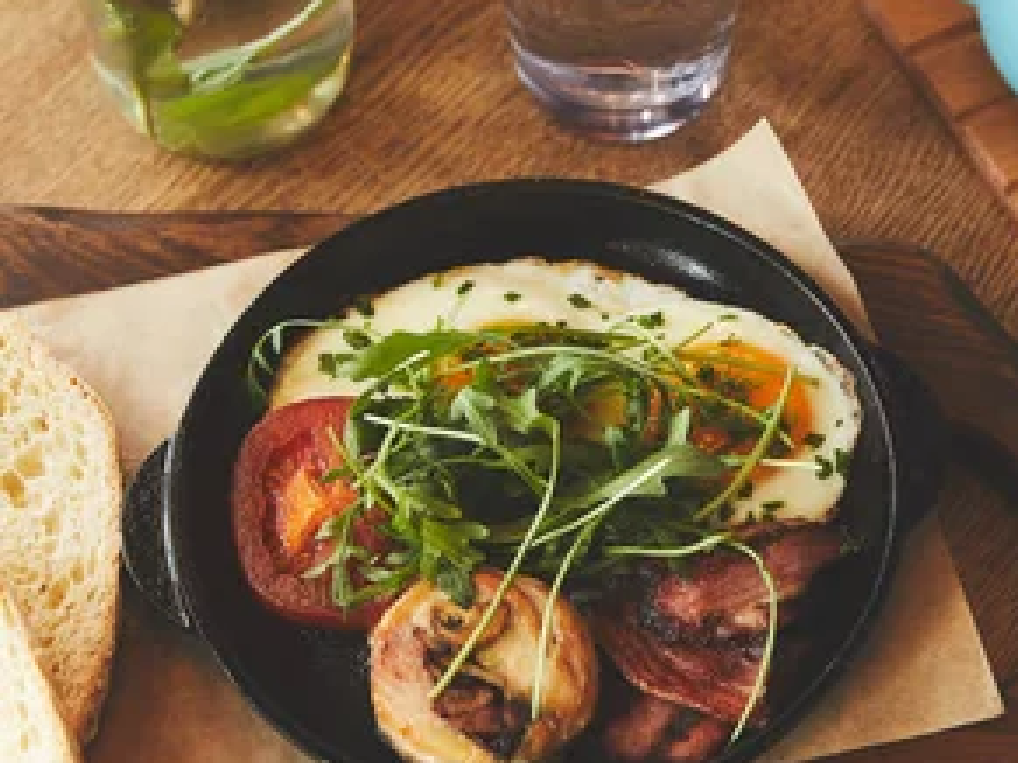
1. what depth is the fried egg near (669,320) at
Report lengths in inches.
34 in
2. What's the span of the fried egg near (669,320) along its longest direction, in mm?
147 mm
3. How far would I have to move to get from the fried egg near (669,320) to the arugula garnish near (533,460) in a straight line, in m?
0.07 m
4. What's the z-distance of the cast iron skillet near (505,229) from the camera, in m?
0.91 m
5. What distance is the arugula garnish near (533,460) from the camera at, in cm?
83 cm
